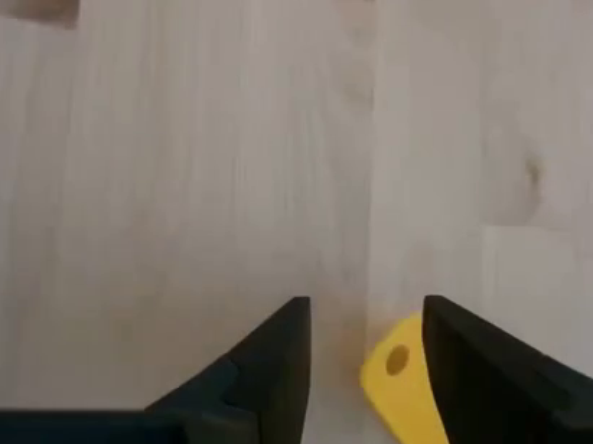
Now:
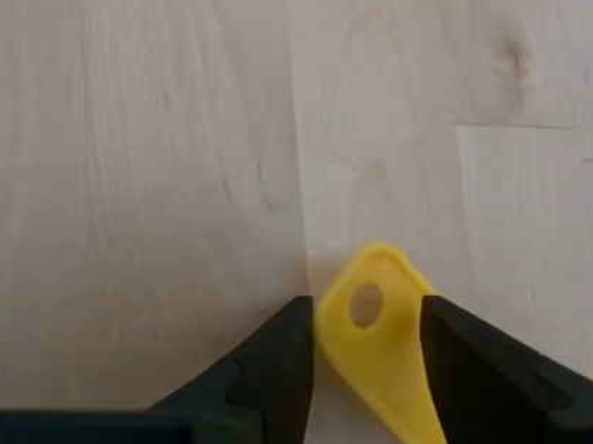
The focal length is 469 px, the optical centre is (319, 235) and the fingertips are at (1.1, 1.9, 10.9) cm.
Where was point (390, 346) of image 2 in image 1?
[417, 387]
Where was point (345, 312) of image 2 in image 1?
[384, 363]
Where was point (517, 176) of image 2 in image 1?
[525, 264]
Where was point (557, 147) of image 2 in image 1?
[559, 243]
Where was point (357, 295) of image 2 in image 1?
[393, 351]
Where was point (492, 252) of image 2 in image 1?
[501, 320]
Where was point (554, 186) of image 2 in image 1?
[553, 273]
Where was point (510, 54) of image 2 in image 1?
[531, 172]
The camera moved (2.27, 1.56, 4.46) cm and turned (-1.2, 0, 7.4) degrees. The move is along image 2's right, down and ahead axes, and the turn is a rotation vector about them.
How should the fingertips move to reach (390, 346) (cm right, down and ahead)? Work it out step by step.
Same point in image 1: (417, 387)
Lens distortion: small
Corrected for the turn = (417, 387) rotated by (1.2, 0, -7.4) degrees = (434, 362)
Disparity in x = 434 - 390 = 44 px
Pixels from centre = 434 - 319 = 115 px
Depth = (focal length * move right - pixels from centre * move ahead) / disparity = (469 * 2.27 - 115 * 4.46) / 44 = (1064.63 - 512.9) / 44 = 551.73 / 44 = 12.5 cm
Right of the camera = (x - centre x) * depth / focal length = (390 - 319) * 12.5 / 469 = 1.9 cm
Down from the camera = (y - centre y) * depth / focal length = (346 - 235) * 12.5 / 469 = 3.0 cm
Offset = (right, down, depth) - fingertips = (1.9, 3.0, 12.5) - (1.1, 1.9, 10.9) = (0.8, 1.1, 1.6) cm
Between the fingers? maybe
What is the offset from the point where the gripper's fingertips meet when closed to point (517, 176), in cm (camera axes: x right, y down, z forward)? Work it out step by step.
Same point in image 1: (525, 264)
Lens distortion: small
Corrected for the turn = (525, 264) rotated by (1.2, 0, -7.4) degrees = (526, 227)
Disparity in y = 227 - 176 = 51 px
Pixels from centre = 227 - 235 = -8 px
Depth = (focal length * move down - pixels from centre * move ahead) / disparity = (469 * 1.56 - (-8) * 4.46) / 51 = (731.64 - (-35.68)) / 51 = 767.32 / 51 = 15.0 cm
Right of the camera = (x - centre x) * depth / focal length = (517 - 319) * 15.0 / 469 = 6.3 cm
Down from the camera = (y - centre y) * depth / focal length = (176 - 235) * 15.0 / 469 = -1.9 cm
Offset = (right, down, depth) - fingertips = (6.3, -1.9, 15.0) - (1.1, 1.9, 10.9) = (5.2, -3.8, 4.1) cm
Between the fingers? no
